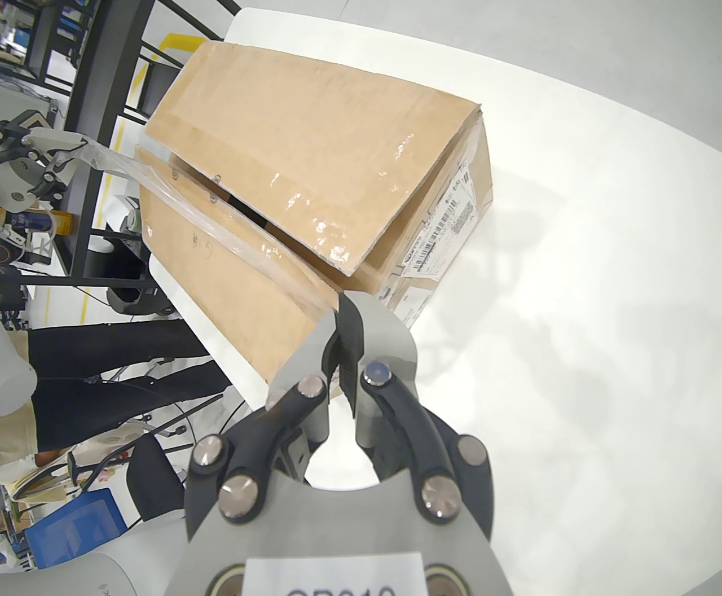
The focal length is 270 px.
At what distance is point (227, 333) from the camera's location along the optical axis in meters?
0.251

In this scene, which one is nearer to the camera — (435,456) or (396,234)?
(435,456)

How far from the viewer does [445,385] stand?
1.024 ft

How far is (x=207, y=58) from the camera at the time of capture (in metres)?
0.262

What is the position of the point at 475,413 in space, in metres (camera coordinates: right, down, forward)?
(0.128, 0.132, 0.297)

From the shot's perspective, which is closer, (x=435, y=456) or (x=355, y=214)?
(x=435, y=456)

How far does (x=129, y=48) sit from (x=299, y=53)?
409 mm

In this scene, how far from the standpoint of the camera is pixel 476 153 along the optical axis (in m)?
0.185

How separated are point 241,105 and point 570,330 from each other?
0.364 m

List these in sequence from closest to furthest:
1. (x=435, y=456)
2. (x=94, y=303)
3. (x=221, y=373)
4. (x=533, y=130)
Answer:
1. (x=435, y=456)
2. (x=533, y=130)
3. (x=221, y=373)
4. (x=94, y=303)

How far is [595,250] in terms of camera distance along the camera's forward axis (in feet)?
0.799

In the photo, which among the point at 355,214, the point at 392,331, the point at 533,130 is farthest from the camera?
the point at 533,130

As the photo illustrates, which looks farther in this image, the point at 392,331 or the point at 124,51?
the point at 124,51

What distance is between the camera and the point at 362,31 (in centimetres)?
36.3

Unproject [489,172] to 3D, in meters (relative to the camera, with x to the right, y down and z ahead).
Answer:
(0.113, -0.106, 0.230)

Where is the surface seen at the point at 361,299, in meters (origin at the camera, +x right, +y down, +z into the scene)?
(0.001, 0.002, 0.109)

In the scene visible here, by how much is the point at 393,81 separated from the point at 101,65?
34.49 inches

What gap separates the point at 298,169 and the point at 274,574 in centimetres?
19.7

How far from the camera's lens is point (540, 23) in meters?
0.745

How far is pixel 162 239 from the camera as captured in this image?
0.949ft

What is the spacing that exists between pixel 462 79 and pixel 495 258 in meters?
0.215

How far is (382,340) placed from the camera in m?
0.094

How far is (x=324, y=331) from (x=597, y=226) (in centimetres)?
28.3
